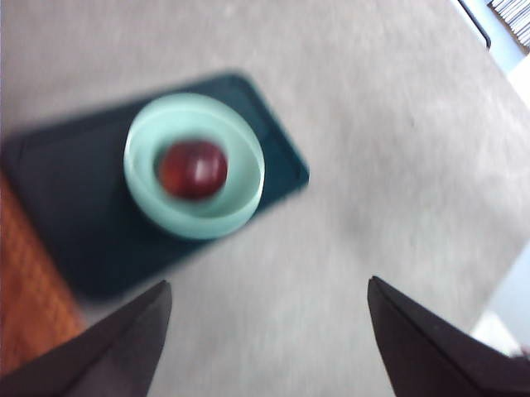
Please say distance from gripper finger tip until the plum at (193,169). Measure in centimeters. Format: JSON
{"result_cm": 22.2}
